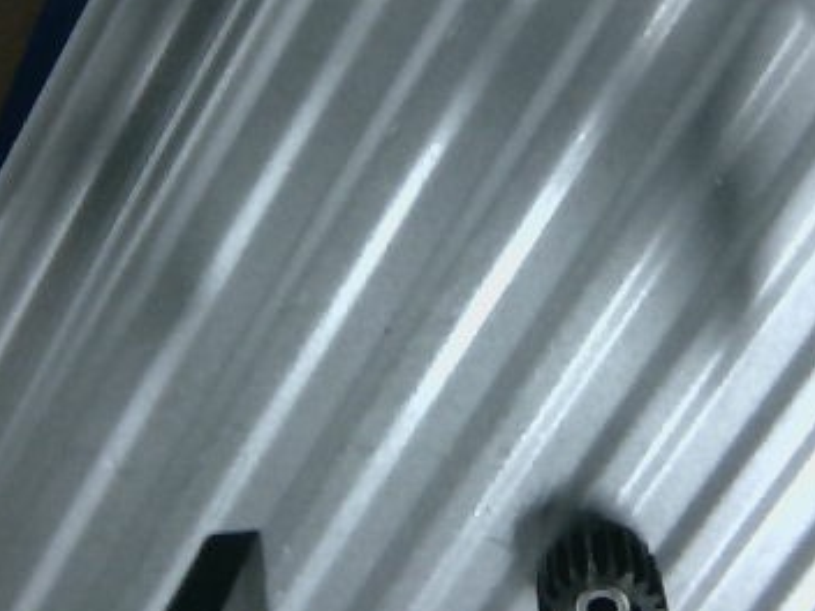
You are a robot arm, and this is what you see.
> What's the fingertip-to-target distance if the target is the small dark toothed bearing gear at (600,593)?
~26 millimeters.
